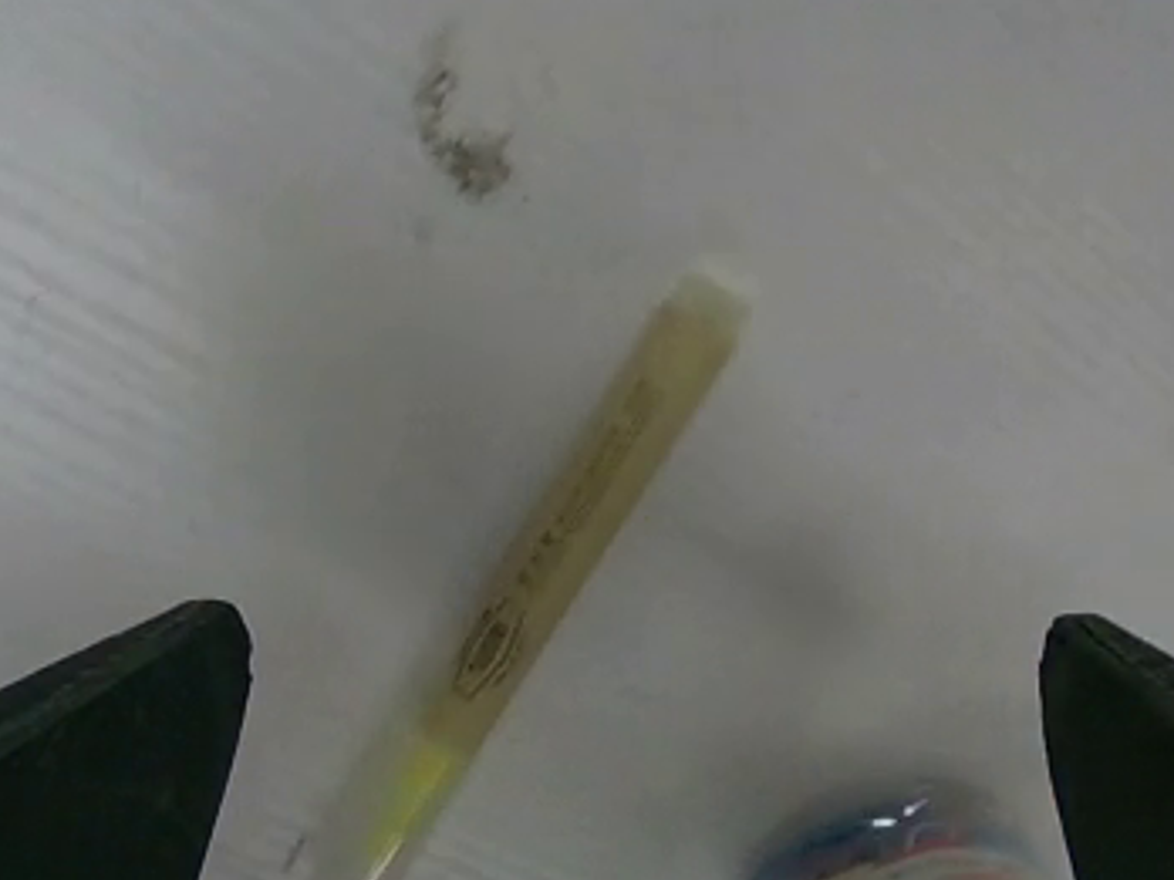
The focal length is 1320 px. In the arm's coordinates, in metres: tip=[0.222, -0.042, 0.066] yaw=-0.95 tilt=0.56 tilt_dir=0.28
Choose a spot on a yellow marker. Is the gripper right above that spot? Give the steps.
Yellow marker: pixel (403, 783)
Spot straight below the gripper: (579, 481)
Gap right in the picture: about -0.029 m
Gap up in the picture: about -0.051 m
Picture right, in the arm's axes = (cos(yaw), sin(yaw)) = (cos(-0.95), sin(-0.95)) = (0.582, -0.813)
Picture up, in the arm's axes = (-sin(yaw), cos(yaw)) = (0.813, 0.582)
Move = gap right * picture right + gap up * picture up = -0.029 * (0.582, -0.813) + (-0.051) * (0.813, 0.582) = (-0.058, -0.006) m
New position = tip + move = (0.222, -0.042) + (-0.058, -0.006) = (0.164, -0.048) m
Distance to move = sqrt((-0.058)^2 + (-0.006)^2) = 0.058 m
Lined up (within 0.02 m)? 0.058 >= 0.02, so no
